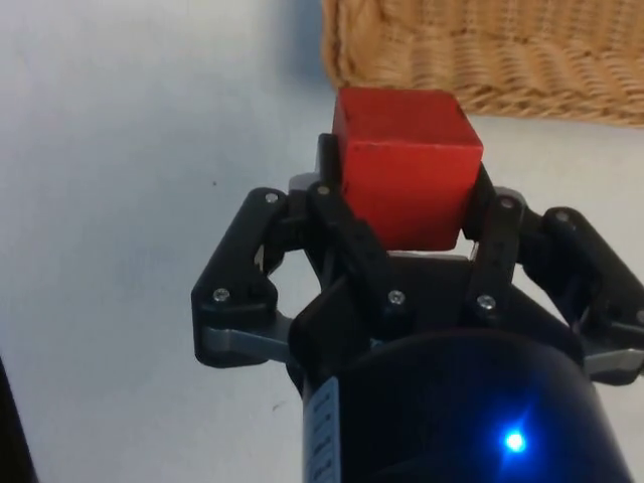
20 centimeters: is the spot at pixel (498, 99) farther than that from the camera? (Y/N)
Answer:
Y
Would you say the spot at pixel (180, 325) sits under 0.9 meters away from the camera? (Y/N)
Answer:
Y
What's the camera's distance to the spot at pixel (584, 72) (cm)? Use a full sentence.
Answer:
The depth of the spot at pixel (584, 72) is 36.6 centimeters.
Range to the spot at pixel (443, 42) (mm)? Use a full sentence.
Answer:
In camera coordinates, the spot at pixel (443, 42) has a depth of 363 millimeters.
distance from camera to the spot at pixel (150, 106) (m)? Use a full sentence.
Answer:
The range from the camera to the spot at pixel (150, 106) is 0.402 meters.
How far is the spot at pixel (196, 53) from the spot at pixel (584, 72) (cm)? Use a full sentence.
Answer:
The estimated distance from the spot at pixel (584, 72) to the spot at pixel (196, 53) is 23.6 centimeters.
